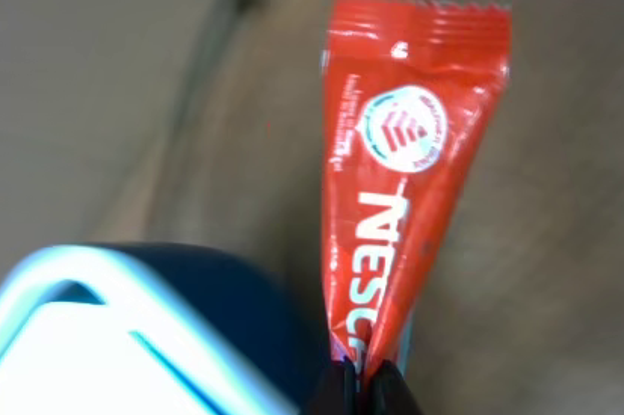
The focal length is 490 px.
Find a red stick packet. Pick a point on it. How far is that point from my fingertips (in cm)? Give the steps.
Where the fingertips would meet: at (361, 383), depth ≈ 9.5 cm
Red stick packet: at (416, 56), depth ≈ 8.7 cm
Forward = object depth - fingertip depth = 8.7 - 9.5 = -0.8 cm
Right of the fingertips ≈ 1.0 cm
Down from the fingertips ≈ -6.1 cm
Distance = √(forward² + right² + down²) = √((-0.8)² + 1.0² + (-6.1)²) = 6.2 cm
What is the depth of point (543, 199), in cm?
16.0
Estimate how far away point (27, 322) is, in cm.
12.4
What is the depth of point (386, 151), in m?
0.089
